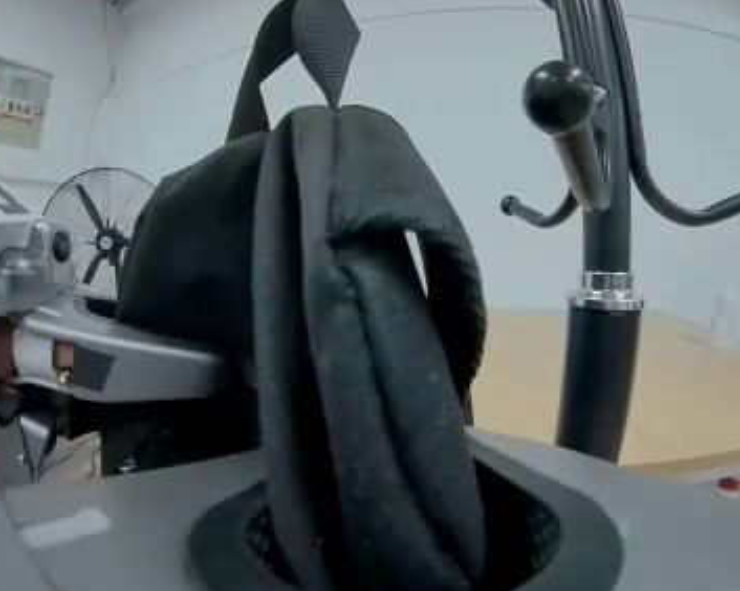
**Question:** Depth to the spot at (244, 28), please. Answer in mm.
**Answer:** 1365 millimeters.

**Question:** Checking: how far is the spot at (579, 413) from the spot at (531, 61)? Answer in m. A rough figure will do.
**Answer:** 1.46 meters.

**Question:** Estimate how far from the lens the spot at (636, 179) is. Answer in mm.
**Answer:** 153 millimeters.

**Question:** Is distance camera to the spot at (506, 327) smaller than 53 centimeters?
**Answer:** No.

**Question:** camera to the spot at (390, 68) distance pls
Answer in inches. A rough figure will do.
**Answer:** 47 inches.

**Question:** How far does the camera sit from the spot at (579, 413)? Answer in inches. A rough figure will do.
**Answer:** 7 inches.

